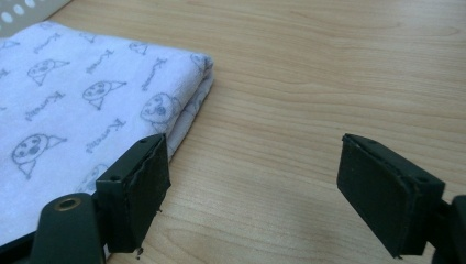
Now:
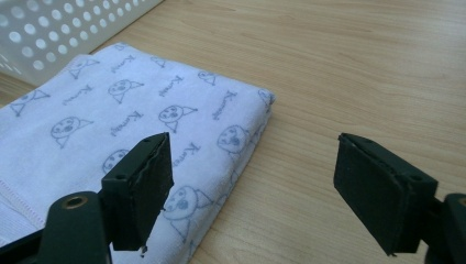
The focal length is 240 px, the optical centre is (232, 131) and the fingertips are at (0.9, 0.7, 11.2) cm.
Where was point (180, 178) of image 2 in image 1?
[97, 157]
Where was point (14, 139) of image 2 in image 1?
out of view
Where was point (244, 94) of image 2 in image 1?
[174, 59]
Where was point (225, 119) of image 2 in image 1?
[153, 89]
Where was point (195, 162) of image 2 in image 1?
[116, 138]
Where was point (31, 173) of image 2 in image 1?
out of view
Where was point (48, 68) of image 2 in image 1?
out of view
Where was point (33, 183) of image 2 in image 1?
out of view
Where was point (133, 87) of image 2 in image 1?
[57, 66]
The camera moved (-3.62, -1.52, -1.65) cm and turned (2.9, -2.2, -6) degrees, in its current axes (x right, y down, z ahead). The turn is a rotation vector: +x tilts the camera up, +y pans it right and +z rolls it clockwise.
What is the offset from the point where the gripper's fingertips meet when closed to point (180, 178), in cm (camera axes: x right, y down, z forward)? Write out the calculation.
In image 1: (97, 157)
Lens distortion: small
Without the rotation = (97, 157) rotated by (-2.9, 2.2, 6) degrees = (106, 155)
Disparity in x = 106 - 180 = -74 px
Pixels from centre = 106 - 232 = -126 px
Depth = (focal length · move right - pixels from centre · move ahead) / disparity = (240 · (-3.62) - (-126) · (-1.65)) / (-74) = (-868.8 - 207.9) / (-74) = -1076.7 / (-74) = 14.6 cm
Right of the camera = (x - centre x) · depth / focal length = (180 - 232) · 14.6 / 240 = -3.2 cm
Down from the camera = (y - centre y) · depth / focal length = (178 - 131) · 14.6 / 240 = 2.9 cm
Offset = (right, down, depth) - fingertips = (-3.2, 2.9, 14.6) - (0.9, 0.7, 11.2) = (-4.1, 2.2, 3.4) cm
Is that point where the fingertips would close? no
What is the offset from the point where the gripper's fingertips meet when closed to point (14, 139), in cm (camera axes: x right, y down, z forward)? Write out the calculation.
In image 1: out of view, so can't triangulate
Estimated depth ≈ 17.4 cm
Right of the camera ≈ -16.0 cm
Down from the camera ≈ 0.5 cm
Offset = (right, down, depth) - fingertips = (-16.0, 0.5, 17.4) - (0.9, 0.7, 11.2) = (-16.9, -0.2, 6.2) cm
Is that point where the fingertips would close? no
